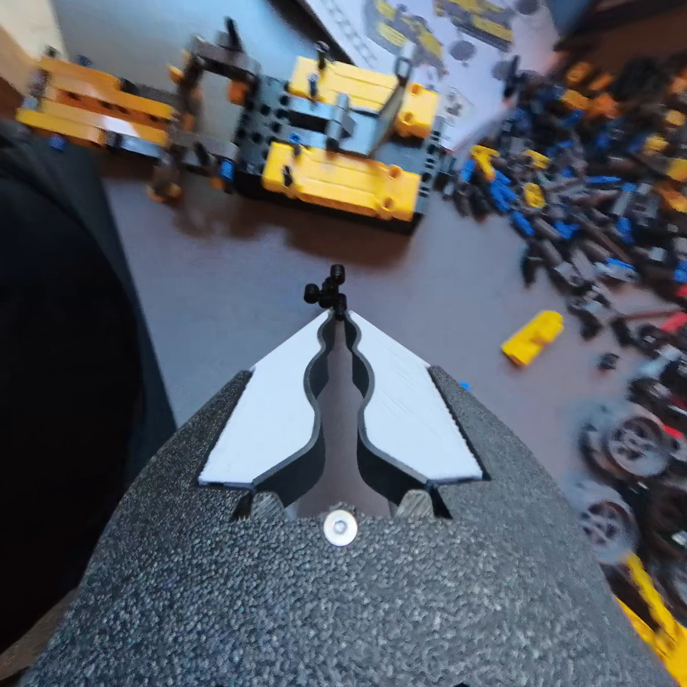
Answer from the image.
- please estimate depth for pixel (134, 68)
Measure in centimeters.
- The range from the camera to pixel (134, 68) is 17.9 centimeters.
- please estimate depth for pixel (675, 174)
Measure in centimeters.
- The range from the camera to pixel (675, 174) is 15.8 centimeters.
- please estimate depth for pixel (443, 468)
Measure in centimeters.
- The range from the camera to pixel (443, 468) is 6.6 centimeters.
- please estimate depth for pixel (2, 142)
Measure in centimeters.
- The range from the camera to pixel (2, 142) is 27.7 centimeters.
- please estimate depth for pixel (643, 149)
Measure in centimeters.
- The range from the camera to pixel (643, 149) is 17.0 centimeters.
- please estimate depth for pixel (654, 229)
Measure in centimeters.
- The range from the camera to pixel (654, 229) is 15.9 centimeters.
